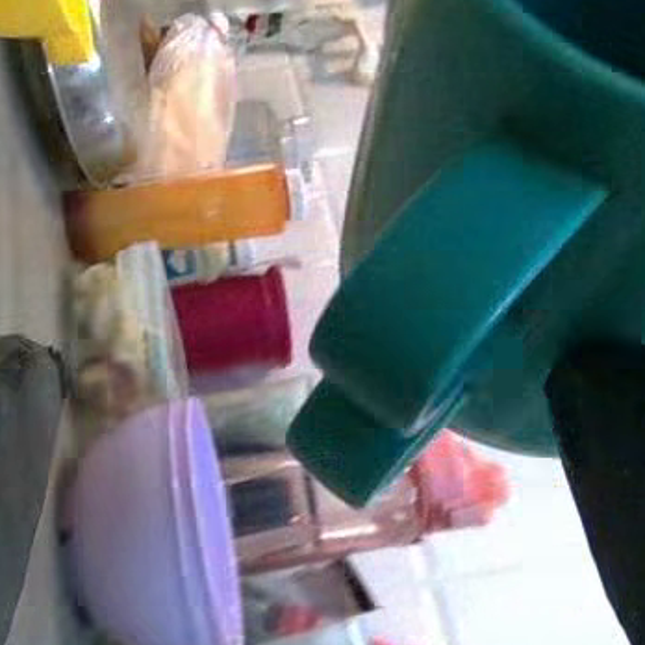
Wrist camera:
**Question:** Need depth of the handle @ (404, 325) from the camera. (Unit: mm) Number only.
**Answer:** 78

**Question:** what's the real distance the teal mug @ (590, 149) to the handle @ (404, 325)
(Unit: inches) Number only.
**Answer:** 1.0

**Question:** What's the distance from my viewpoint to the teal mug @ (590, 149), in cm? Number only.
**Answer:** 7.6

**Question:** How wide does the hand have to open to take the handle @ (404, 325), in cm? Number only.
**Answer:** 1.5

